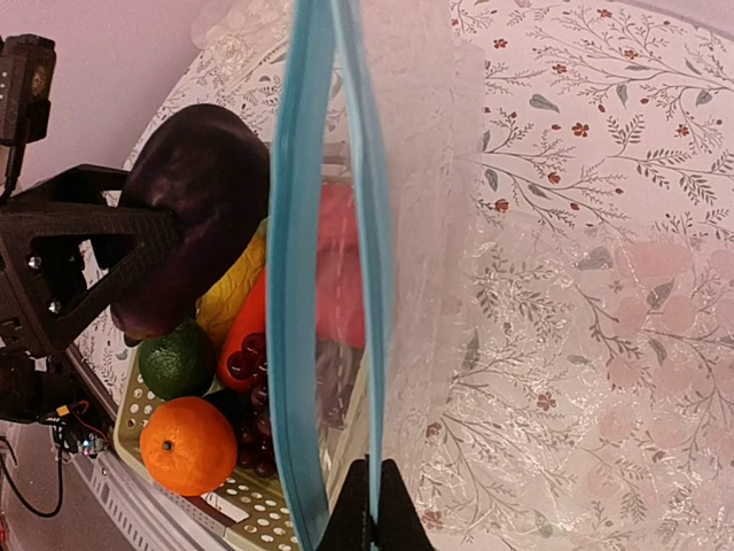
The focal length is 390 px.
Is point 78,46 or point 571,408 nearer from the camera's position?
point 571,408

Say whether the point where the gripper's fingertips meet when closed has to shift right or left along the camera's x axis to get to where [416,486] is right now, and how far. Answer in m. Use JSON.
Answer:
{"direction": "right", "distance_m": 0.035}

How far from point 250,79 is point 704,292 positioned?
0.572 metres

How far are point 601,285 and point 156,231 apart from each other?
0.954ft

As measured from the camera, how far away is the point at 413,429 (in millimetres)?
273

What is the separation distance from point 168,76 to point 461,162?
0.572m

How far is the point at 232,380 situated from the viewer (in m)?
0.281

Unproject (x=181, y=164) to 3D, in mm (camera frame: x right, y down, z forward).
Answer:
(-76, -44, 142)

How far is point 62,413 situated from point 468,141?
1.889 feet

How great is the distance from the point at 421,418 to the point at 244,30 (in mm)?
557

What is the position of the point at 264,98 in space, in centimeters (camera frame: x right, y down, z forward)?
(-13.4, -22.4, 45.5)

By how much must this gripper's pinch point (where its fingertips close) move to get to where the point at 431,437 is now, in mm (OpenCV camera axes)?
(46, 71, 180)

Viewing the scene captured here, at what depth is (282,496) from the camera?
0.288 metres

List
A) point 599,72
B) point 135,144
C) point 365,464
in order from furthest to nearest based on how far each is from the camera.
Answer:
1. point 135,144
2. point 599,72
3. point 365,464

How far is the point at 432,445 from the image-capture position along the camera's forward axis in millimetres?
271

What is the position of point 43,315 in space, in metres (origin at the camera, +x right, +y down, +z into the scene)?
(-0.133, 0.017, 0.121)

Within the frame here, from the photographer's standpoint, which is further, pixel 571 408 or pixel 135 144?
pixel 135 144

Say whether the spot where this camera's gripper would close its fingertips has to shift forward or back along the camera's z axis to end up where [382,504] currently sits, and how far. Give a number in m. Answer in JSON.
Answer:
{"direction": "back", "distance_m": 0.023}

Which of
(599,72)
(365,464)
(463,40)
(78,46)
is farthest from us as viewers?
(78,46)

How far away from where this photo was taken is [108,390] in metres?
0.404

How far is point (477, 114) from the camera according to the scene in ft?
1.124

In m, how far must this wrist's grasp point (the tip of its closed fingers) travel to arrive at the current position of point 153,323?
0.132

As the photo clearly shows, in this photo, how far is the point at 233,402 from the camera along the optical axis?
0.294 meters

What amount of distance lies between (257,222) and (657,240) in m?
0.294

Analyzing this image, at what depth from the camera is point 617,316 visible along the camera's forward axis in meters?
0.252

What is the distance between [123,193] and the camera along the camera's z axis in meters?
0.151
